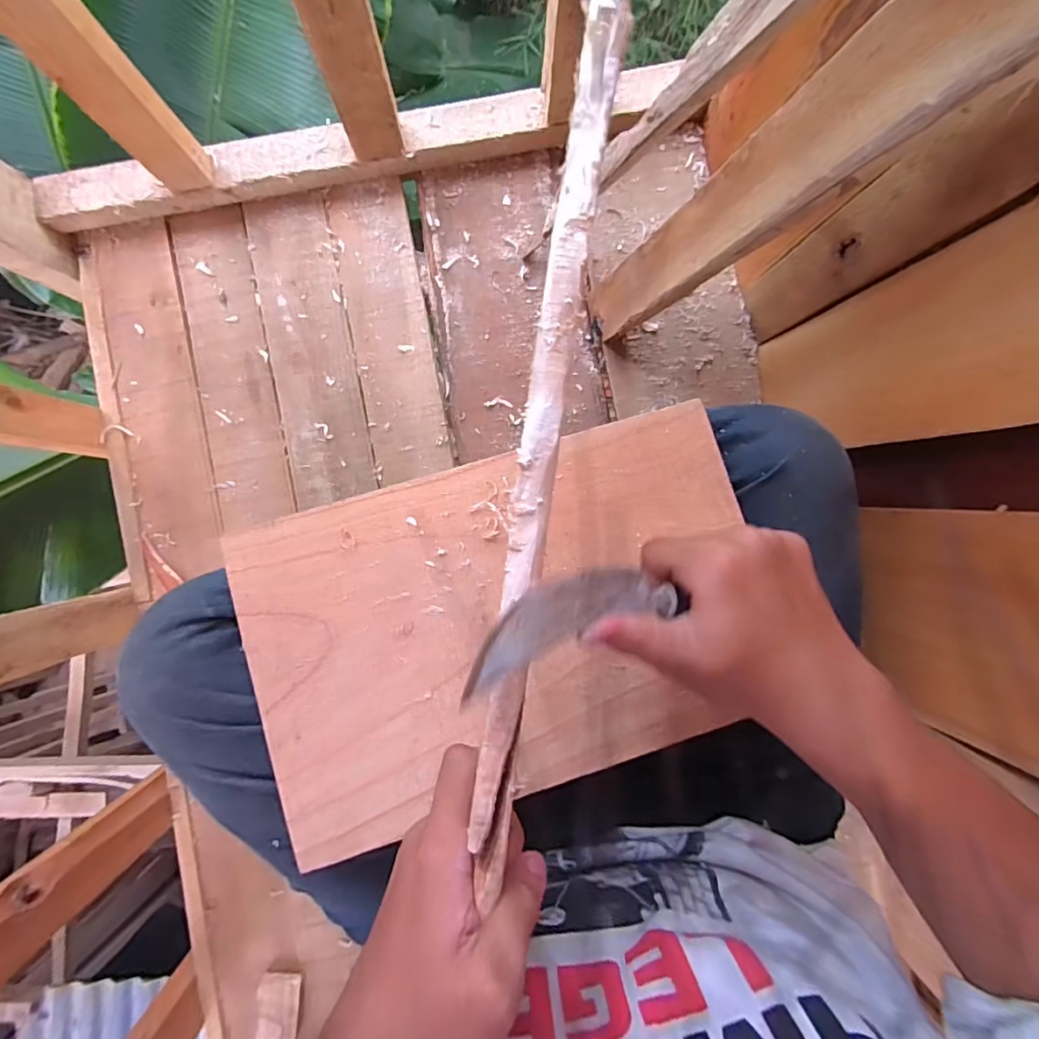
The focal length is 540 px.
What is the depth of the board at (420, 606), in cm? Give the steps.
Edge pixels: (245, 659), (742, 514)
Physical span ≈ 32.9 cm
Span in the image = √((742 − 245)² + (659 − 514)²) = 518 px
Depth = focal length × physical span / span in the image = 540 × 32.9 / 518 = 34.3 cm
